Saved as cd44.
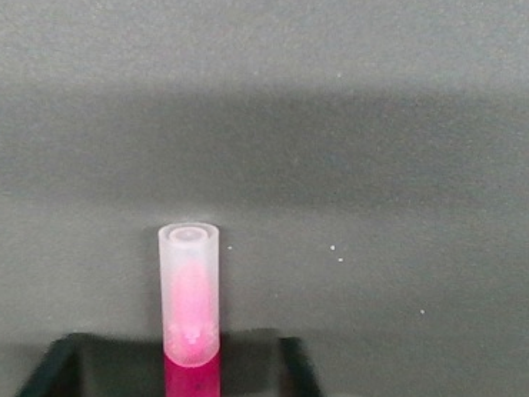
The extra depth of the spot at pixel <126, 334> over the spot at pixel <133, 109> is 2 cm.
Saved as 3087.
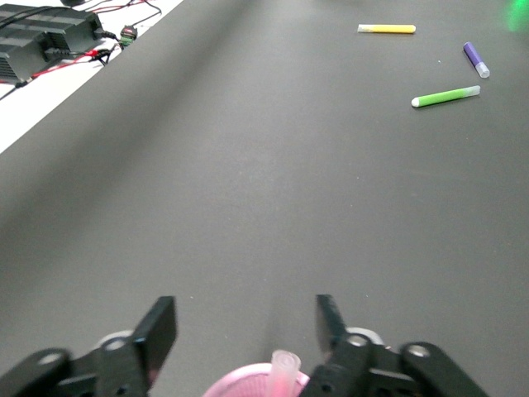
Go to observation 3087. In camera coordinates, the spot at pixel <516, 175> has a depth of 42 cm.
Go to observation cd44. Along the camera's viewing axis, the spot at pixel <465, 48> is 14 cm out.
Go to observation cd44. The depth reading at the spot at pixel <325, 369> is 17 cm.
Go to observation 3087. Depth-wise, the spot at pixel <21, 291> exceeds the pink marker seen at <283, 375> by 13 cm.
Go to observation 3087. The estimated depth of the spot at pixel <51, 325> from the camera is 30 cm.
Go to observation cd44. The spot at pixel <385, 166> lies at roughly 15 cm from the camera.
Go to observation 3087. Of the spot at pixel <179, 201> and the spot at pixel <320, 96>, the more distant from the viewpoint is the spot at pixel <320, 96>.
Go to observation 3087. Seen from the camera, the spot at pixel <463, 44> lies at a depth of 70 cm.
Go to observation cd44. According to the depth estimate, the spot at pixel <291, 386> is 13 cm from the camera.
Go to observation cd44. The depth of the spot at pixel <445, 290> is 16 cm.
